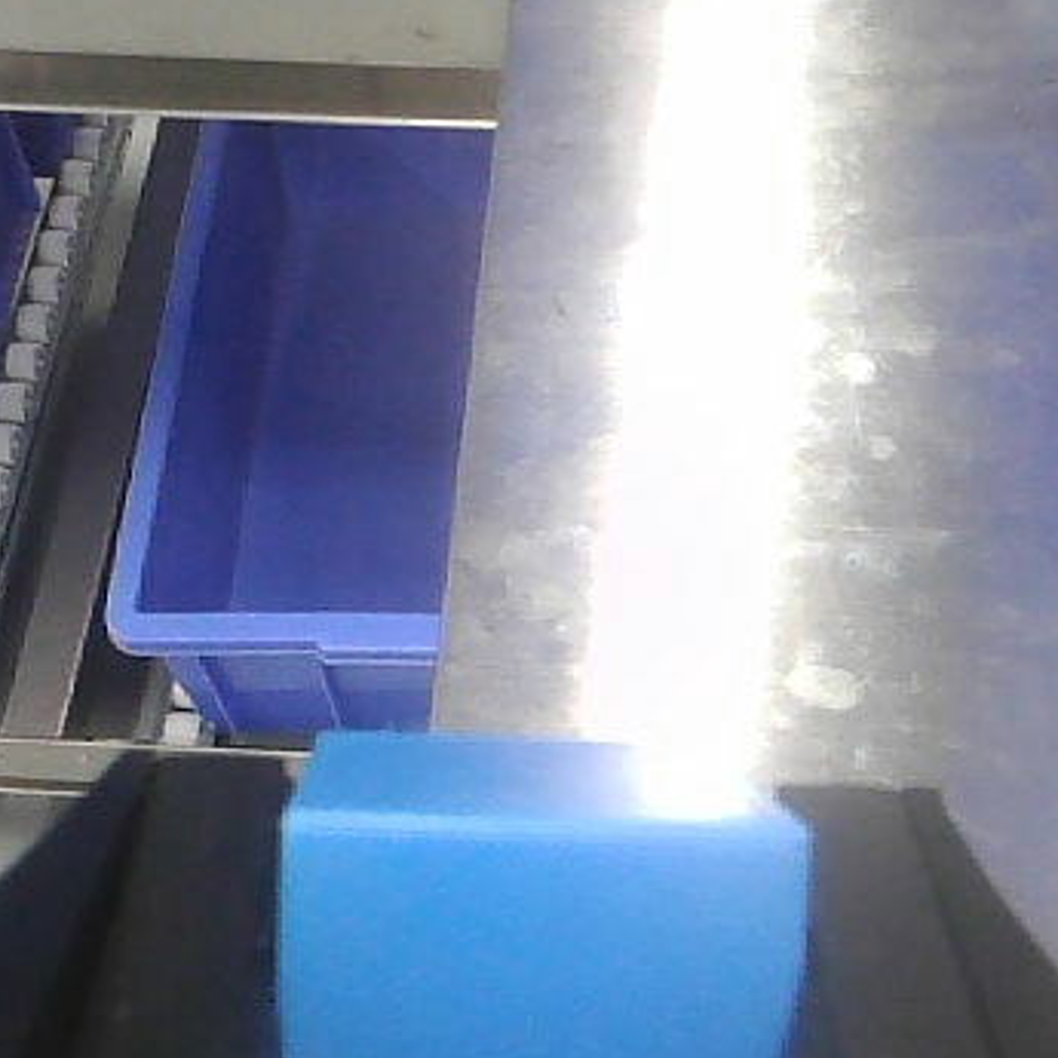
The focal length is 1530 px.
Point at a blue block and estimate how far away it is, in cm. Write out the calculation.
Position in the image: (541, 967)
Edges: (284, 1035), (783, 1048)
Apparent span = √((783 - 284)² + (1048 - 1035)²) = 499 px
Real span ≈ 3.1 cm
Distance from the camera = focal length · real span / apparent span = 1530 · 3.1 / 499 = 9.5 cm
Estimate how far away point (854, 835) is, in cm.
10.8
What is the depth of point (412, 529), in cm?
98.8
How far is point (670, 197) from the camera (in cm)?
38.9
